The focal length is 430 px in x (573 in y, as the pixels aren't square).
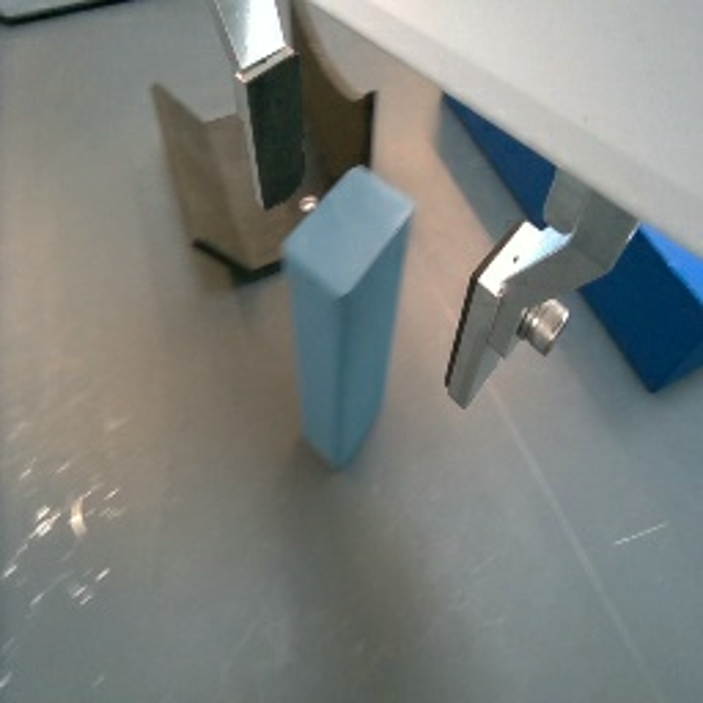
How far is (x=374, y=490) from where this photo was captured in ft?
0.675

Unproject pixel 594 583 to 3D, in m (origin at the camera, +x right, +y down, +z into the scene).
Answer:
(0.112, 0.078, 0.189)

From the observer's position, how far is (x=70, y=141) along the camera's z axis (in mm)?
314

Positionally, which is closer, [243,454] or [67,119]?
[243,454]

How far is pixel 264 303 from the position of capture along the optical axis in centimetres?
25.2

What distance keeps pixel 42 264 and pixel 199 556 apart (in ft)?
0.582

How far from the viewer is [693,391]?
233 mm

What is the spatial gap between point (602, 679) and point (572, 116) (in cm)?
18.4

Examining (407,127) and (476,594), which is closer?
(476,594)

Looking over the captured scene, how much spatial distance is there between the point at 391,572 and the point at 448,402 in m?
0.074

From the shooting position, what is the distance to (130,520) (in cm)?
19.7

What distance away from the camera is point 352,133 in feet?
0.778

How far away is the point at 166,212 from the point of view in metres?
0.283

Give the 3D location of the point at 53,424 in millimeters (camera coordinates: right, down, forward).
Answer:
(-148, 28, 217)

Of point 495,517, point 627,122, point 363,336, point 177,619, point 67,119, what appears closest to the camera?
point 627,122

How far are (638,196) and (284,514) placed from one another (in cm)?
17.2

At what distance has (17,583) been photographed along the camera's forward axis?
0.184 meters

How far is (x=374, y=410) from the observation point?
21.5 cm

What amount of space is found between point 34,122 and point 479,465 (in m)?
0.365

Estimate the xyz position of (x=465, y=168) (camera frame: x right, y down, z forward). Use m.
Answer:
(0.088, -0.099, 0.309)

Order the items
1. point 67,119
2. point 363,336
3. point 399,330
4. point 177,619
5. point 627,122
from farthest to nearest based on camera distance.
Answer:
1. point 67,119
2. point 399,330
3. point 177,619
4. point 363,336
5. point 627,122

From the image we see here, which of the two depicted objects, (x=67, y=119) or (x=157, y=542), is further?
(x=67, y=119)

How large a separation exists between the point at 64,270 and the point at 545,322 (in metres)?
0.271
